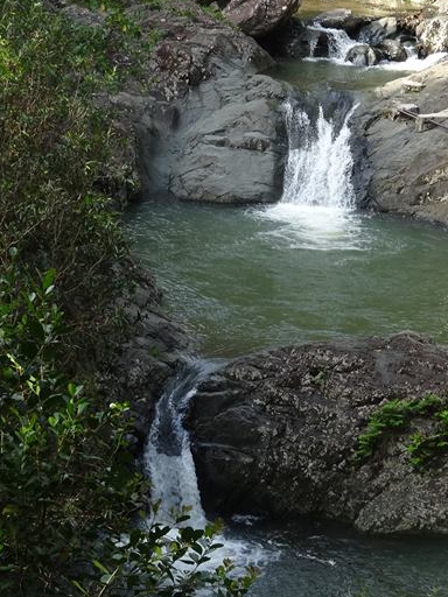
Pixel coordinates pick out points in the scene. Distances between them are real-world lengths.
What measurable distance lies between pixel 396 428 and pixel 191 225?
29.4 feet

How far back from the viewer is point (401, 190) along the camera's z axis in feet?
68.7

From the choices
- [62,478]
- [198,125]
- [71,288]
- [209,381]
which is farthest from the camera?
[198,125]

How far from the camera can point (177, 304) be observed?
1575cm

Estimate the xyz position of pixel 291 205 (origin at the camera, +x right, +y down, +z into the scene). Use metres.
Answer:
(1.38, -1.90, 21.43)

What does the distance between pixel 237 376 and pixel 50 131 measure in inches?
142

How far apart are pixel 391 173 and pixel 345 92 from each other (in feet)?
10.6

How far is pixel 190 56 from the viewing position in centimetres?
2337

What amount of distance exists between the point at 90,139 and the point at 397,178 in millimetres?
11454

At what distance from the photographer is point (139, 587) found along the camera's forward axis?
4530mm

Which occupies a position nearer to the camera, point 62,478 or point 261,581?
point 62,478

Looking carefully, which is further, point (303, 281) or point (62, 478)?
point (303, 281)

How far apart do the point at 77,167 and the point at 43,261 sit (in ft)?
3.50

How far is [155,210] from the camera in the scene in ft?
67.5

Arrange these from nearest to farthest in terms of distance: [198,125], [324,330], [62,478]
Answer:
[62,478] < [324,330] < [198,125]

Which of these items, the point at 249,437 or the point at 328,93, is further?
the point at 328,93

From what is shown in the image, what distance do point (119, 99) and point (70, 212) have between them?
1239 cm

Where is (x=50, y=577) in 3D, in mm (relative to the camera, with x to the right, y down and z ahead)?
(-638, 1032, 4021)

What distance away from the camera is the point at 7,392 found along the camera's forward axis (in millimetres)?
3746

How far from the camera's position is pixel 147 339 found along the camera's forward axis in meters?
13.2

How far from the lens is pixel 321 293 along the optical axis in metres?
16.5

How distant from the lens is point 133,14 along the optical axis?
934 inches

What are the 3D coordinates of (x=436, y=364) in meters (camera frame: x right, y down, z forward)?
(2.46, 0.76, 12.03)
